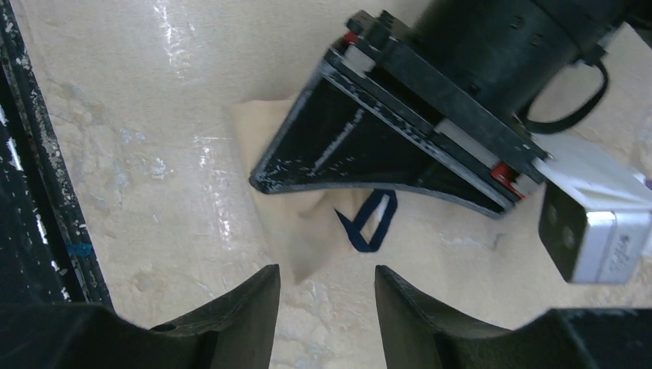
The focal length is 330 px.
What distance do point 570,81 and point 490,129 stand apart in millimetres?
128

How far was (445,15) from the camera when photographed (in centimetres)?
12.1

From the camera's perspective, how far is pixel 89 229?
0.204m

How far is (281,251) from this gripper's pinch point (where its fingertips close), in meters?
0.072

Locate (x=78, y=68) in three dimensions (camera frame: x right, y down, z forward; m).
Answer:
(-0.143, -0.068, 0.185)

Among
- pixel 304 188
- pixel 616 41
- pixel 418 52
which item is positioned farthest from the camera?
pixel 616 41

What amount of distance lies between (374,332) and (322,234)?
81 mm

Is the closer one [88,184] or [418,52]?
[418,52]

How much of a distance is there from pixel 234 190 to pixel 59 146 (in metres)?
0.104

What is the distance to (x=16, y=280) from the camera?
20.3 centimetres

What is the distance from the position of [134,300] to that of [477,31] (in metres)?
0.242

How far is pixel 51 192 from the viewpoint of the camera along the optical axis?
19.9 cm

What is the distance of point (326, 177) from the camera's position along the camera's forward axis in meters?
0.163

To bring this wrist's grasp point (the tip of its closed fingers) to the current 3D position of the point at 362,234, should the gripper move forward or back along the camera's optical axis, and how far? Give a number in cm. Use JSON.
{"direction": "forward", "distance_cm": 6.8}

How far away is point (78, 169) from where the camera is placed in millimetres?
197

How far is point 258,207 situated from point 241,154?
3.4cm

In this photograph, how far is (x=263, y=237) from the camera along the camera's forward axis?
211mm

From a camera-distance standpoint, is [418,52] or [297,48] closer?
[418,52]

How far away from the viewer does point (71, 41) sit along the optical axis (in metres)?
0.182

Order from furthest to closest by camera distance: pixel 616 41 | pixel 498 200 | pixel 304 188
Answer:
1. pixel 616 41
2. pixel 304 188
3. pixel 498 200

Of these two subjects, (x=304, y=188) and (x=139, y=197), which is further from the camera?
(x=139, y=197)

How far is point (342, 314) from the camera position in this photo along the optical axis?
225 millimetres

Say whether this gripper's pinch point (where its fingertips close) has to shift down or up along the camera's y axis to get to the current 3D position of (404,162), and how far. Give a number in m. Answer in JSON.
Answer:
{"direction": "up", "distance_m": 0.048}

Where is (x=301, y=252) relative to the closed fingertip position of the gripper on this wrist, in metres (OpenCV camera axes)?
(-0.017, 0.005, 0.067)

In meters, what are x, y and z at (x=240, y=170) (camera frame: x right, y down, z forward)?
(-0.055, -0.011, 0.202)

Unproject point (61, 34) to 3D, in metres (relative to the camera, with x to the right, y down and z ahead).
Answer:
(-0.149, -0.085, 0.181)
